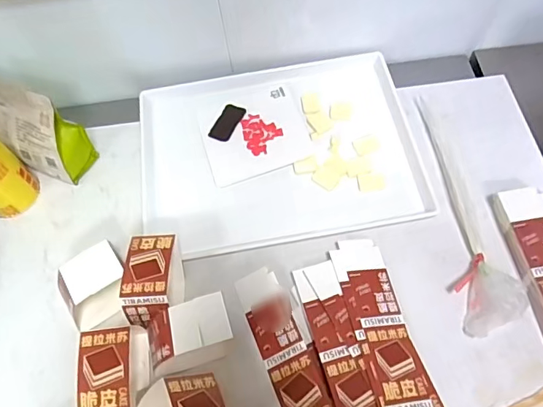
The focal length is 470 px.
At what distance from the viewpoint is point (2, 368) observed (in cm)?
63.6

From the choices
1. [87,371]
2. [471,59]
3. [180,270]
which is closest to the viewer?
[87,371]

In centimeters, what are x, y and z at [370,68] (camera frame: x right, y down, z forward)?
(17.1, -23.3, 81.7)

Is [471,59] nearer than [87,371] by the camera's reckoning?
No

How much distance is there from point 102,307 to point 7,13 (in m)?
0.477

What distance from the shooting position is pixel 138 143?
31.48 inches

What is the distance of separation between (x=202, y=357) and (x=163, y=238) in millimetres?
164

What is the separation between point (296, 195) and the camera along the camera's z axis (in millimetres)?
729

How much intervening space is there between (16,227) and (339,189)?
511 millimetres

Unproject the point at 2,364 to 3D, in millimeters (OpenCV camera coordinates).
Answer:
(-365, 218, 638)

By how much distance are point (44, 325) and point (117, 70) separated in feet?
1.459

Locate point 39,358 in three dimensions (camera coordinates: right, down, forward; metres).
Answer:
(-0.314, 0.210, 0.639)

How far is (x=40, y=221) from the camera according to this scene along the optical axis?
0.747 metres

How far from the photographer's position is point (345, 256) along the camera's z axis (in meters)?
0.657

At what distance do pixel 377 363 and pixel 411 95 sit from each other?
0.453 metres

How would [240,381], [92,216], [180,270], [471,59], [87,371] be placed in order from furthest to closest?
[471,59] > [92,216] > [180,270] > [240,381] > [87,371]

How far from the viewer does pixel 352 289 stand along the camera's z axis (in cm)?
62.9

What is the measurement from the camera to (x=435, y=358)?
591mm

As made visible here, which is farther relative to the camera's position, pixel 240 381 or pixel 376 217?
pixel 376 217

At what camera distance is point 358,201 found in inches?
28.05

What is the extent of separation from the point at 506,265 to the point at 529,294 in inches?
1.91

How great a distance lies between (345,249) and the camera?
0.666 metres

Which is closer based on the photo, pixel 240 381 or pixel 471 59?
pixel 240 381
